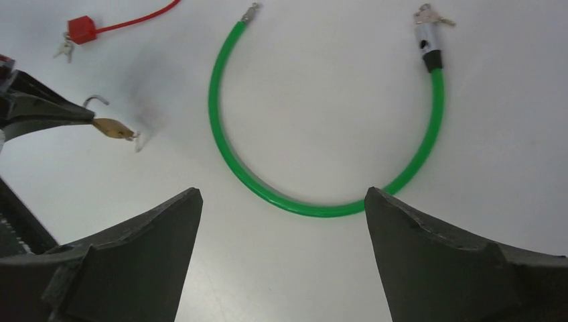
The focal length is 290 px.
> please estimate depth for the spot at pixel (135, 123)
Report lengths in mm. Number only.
388
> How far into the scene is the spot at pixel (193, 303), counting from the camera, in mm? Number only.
324
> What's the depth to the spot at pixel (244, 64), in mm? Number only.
381
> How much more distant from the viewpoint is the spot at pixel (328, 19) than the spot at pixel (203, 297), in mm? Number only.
52
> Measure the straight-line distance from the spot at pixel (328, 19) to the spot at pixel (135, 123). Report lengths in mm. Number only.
292
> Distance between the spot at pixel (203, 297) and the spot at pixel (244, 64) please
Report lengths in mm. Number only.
289
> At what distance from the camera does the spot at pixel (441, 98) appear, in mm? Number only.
318
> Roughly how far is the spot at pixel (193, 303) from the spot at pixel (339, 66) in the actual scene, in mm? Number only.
328
